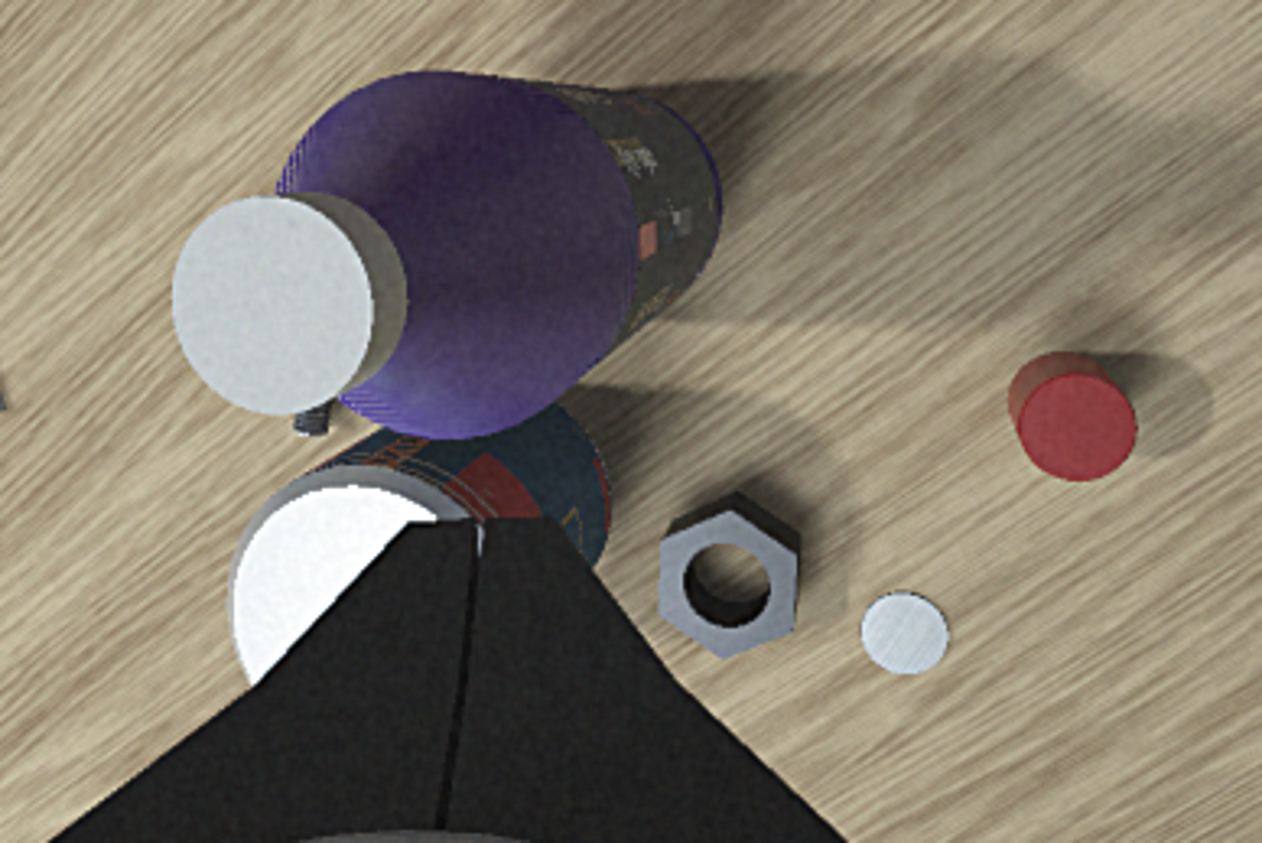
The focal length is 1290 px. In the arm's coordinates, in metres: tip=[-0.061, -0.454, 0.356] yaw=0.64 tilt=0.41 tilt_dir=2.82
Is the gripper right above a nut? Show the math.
Nut: at (717, 613)
Where the gripper would land: (748, 273)
Offset right in the picture ≈ -0.009 m
Offset up in the picture ≈ -0.099 m
Picture right, in the arm's axes = (cos(yaw), sin(yaw)) = (cos(0.64), sin(0.64)) = (0.802, 0.597)
Picture up, in the arm's axes = (-sin(yaw), cos(yaw)) = (-0.597, 0.802)
Move = offset right · picture right + offset up · picture up = -0.009 · (0.802, 0.597) + (-0.099) · (-0.597, 0.802) = (0.052, -0.085) m
Target = tip + move = (-0.061, -0.454) + (0.052, -0.085) = (-0.009, -0.539) m
Distance to move = √(0.052² + (-0.085)²) = 0.100 m
Lined up (within 0.02 m)? 0.100 ≥ 0.02, so no
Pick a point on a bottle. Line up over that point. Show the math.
Bottle: at (463, 252)
Where the gripper would land: (748, 273)
Offset right in the picture ≈ -0.025 m
Offset up in the picture ≈ 0.024 m
Picture right, in the arm's axes = (cos(yaw), sin(yaw)) = (cos(0.64), sin(0.64)) = (0.802, 0.597)
Picture up, in the arm's axes = (-sin(yaw), cos(yaw)) = (-0.597, 0.802)
Move = offset right · picture right + offset up · picture up = -0.025 · (0.802, 0.597) + 0.024 · (-0.597, 0.802) = (-0.034, 0.004) m
Target = tip + move = (-0.061, -0.454) + (-0.034, 0.004) = (-0.095, -0.450) m
Distance to move = √((-0.034)² + 0.004²) = 0.034 m
Already lined up (within 0.02 m)? 0.034 ≥ 0.02, so no
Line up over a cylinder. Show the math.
Cylinder: at (1071, 418)
Where the gripper would land: (748, 273)
Offset right in the picture ≈ 0.084 m
Offset up in the picture ≈ -0.033 m
Picture right, in the arm's axes = (cos(yaw), sin(yaw)) = (cos(0.64), sin(0.64)) = (0.802, 0.597)
Picture up, in the arm's axes = (-sin(yaw), cos(yaw)) = (-0.597, 0.802)
Move = offset right · picture right + offset up · picture up = 0.084 · (0.802, 0.597) + (-0.033) · (-0.597, 0.802) = (0.087, 0.024) m
Target = tip + move = (-0.061, -0.454) + (0.087, 0.024) = (0.026, -0.430) m
Distance to move = √(0.087² + 0.024²) = 0.090 m
Already lined up (within 0.02 m)? 0.090 ≥ 0.02, so no
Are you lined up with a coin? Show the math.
Coin: at (905, 633)
Where the gripper would land: (748, 273)
Offset right in the picture ≈ 0.044 m
Offset up in the picture ≈ -0.105 m
Picture right, in the arm's axes = (cos(yaw), sin(yaw)) = (cos(0.64), sin(0.64)) = (0.802, 0.597)
Picture up, in the arm's axes = (-sin(yaw), cos(yaw)) = (-0.597, 0.802)
Move = offset right · picture right + offset up · picture up = 0.044 · (0.802, 0.597) + (-0.105) · (-0.597, 0.802) = (0.098, -0.058) m
Target = tip + move = (-0.061, -0.454) + (0.098, -0.058) = (0.037, -0.512) m
Distance to move = √(0.098² + (-0.058)²) = 0.114 m
Lined up (within 0.02 m)? 0.114 ≥ 0.02, so no
